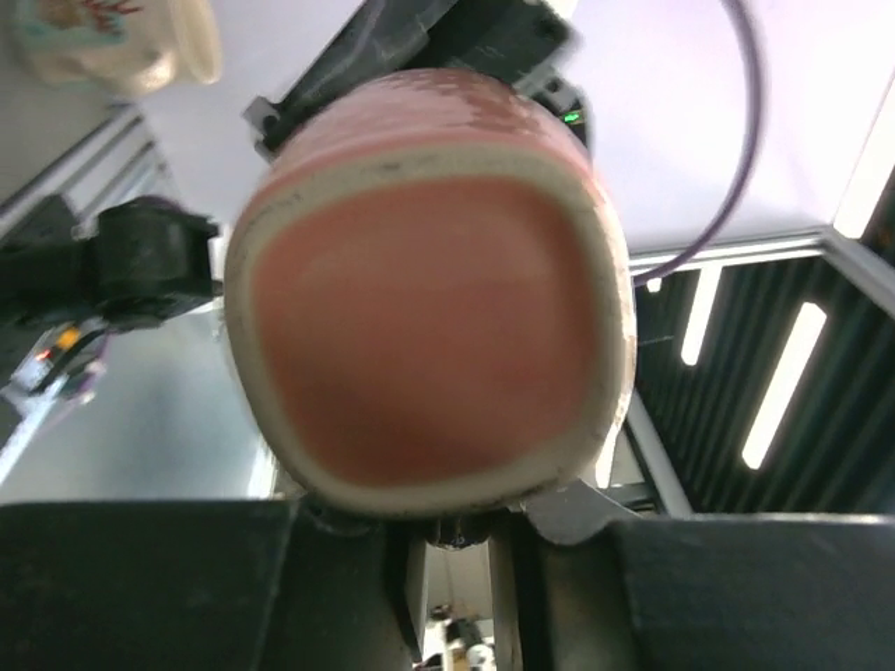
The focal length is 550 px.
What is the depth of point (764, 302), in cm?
299.5
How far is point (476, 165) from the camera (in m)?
0.065
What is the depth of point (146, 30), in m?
0.449
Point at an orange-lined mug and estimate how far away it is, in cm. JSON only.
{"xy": [430, 311], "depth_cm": 7.1}
